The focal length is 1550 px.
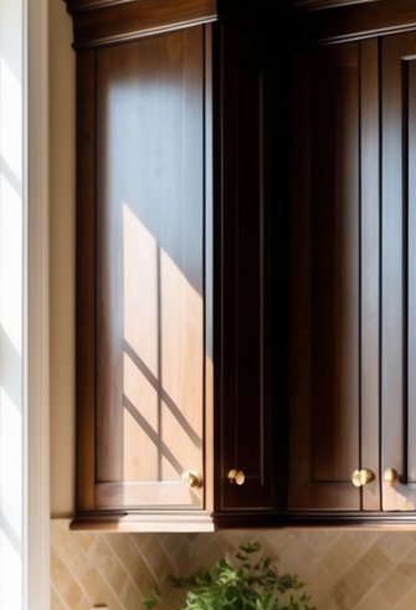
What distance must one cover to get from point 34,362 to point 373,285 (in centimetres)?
76

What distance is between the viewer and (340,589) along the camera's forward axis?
374 centimetres

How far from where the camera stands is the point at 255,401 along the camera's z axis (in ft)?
11.3

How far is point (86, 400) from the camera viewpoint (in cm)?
350

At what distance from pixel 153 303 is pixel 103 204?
283 millimetres

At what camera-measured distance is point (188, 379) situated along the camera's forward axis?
3.35 meters

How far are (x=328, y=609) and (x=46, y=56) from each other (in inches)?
58.0

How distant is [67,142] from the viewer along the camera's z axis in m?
3.60

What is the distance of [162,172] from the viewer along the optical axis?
3463 mm

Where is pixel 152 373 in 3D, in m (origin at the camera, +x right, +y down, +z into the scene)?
(-0.12, 0.15, 3.42)

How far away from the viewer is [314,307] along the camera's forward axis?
3518 mm

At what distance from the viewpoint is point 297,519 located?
350 cm

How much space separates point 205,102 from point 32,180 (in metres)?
0.41

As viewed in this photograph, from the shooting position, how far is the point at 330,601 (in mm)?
3749

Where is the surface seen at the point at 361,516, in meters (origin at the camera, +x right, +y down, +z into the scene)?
(0.34, 0.46, 3.40)

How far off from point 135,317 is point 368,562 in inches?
33.1

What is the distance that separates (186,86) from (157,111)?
0.09 meters

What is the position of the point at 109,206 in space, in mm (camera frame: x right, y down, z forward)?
(-224, -222, 3545)
